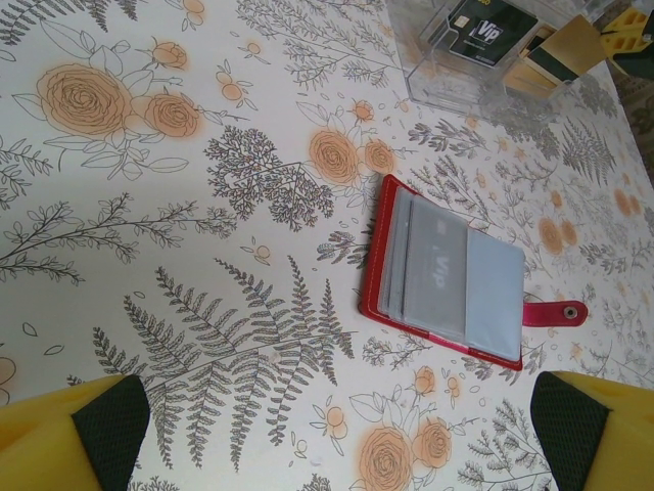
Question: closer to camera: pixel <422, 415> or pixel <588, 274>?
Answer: Pixel <422, 415>.

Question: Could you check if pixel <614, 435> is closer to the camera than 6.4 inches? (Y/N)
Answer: Y.

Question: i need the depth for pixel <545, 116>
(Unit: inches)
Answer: Roughly 18.7 inches.

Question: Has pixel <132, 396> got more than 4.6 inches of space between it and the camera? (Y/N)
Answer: N.

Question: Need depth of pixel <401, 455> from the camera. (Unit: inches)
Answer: Roughly 9.3 inches.

